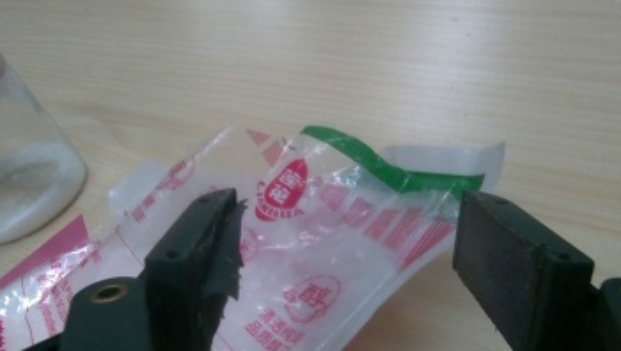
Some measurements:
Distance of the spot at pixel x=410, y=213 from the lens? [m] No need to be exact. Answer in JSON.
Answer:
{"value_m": 0.14}
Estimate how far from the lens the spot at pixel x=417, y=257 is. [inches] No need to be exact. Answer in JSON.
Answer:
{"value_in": 5}
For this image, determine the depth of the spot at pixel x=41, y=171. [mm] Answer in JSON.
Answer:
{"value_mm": 207}
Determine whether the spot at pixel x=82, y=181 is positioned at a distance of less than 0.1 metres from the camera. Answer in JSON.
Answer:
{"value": false}
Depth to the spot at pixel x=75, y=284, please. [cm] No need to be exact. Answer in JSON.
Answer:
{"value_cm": 14}
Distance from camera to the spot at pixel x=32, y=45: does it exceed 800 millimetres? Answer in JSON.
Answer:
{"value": false}
